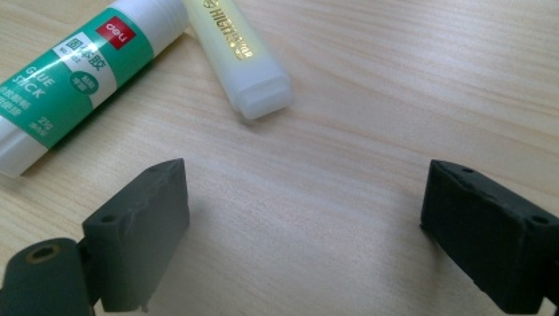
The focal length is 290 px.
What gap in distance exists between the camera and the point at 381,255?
3.80 inches

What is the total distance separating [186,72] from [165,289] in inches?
3.64

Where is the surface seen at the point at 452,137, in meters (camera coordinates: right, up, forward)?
(0.071, 0.008, 0.118)

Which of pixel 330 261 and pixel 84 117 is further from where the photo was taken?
pixel 84 117

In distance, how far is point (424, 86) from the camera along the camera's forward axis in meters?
0.131

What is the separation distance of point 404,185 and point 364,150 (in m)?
0.020

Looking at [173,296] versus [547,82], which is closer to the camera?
[173,296]

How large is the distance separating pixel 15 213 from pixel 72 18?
109 millimetres

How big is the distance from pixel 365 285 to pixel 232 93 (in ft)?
0.277

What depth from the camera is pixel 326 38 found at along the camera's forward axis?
0.146 metres

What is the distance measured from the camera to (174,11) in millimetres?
127

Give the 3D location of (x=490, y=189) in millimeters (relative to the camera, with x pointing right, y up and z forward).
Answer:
(51, -8, 69)

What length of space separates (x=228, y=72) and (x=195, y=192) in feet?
0.161

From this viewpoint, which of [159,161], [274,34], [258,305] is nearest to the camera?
[258,305]

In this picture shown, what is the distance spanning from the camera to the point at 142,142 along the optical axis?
11.7cm

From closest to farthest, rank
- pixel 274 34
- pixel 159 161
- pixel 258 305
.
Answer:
pixel 258 305, pixel 159 161, pixel 274 34

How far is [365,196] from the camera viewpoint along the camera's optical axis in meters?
0.106

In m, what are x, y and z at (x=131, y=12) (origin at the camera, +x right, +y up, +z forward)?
(-0.060, 0.059, 0.118)

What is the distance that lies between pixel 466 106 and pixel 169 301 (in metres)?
0.138

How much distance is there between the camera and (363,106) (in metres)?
0.126

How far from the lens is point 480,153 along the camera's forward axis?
114mm

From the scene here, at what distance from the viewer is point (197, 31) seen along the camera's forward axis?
0.439ft

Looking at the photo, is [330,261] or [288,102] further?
[288,102]
